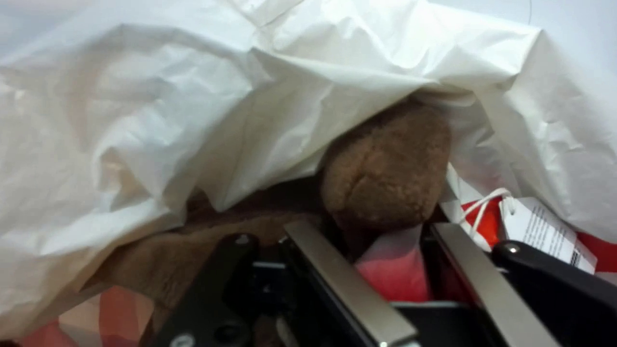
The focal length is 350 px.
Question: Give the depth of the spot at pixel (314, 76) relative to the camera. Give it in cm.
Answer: 11.8 centimetres

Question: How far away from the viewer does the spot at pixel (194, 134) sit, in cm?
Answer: 12.2 centimetres

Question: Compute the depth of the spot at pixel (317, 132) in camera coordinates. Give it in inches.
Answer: 4.9 inches

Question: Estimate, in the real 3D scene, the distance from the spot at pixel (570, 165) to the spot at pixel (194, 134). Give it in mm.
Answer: 144 millimetres

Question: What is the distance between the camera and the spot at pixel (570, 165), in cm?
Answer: 14.0 centimetres

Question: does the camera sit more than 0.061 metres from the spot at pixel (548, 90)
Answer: yep

